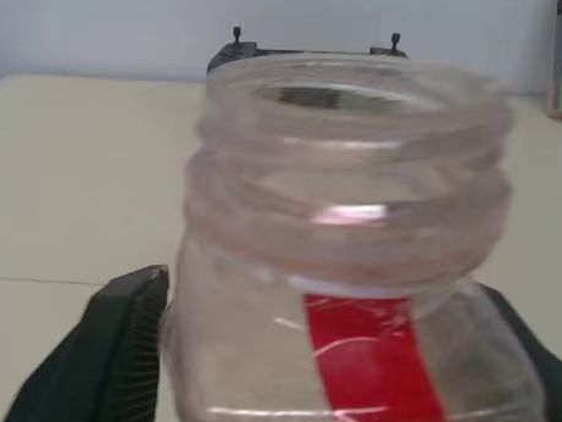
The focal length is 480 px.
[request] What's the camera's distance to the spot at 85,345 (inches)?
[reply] Roughly 2.5 in.
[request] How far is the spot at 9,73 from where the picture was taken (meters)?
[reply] Estimated at 0.580 m.
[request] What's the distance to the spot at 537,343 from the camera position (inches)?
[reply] That's 2.9 in.
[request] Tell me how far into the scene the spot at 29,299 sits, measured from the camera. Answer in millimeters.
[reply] Its depth is about 240 mm.
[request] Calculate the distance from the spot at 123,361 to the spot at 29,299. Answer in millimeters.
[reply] They're about 210 mm apart.
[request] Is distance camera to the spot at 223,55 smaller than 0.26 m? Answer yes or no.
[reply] no
